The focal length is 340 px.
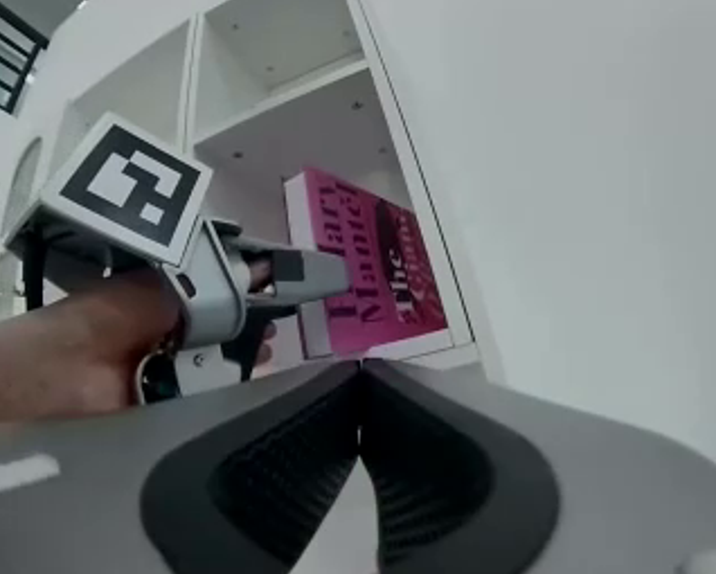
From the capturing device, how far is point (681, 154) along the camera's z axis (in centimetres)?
38.4

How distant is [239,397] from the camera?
0.088 meters

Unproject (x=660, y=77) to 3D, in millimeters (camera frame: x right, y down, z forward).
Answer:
(537, -332, 393)

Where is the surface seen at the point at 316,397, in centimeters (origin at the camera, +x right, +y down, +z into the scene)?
(-1.1, 3.0, 9.4)

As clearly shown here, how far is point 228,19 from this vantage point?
1.514 feet

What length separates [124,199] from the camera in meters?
0.127

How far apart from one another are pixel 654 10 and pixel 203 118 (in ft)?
2.872

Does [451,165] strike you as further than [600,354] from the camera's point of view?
Yes

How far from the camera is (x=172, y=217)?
5.53 inches

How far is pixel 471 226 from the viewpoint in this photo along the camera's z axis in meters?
0.490

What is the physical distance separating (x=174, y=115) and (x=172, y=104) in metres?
0.037

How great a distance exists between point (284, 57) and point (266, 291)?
604mm

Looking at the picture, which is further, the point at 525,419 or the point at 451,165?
the point at 451,165

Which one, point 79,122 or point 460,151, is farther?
point 79,122

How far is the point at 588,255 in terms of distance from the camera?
431 millimetres

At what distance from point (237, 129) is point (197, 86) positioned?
13.1 cm

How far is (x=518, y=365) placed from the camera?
45.4 centimetres

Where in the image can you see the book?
(374, 259)
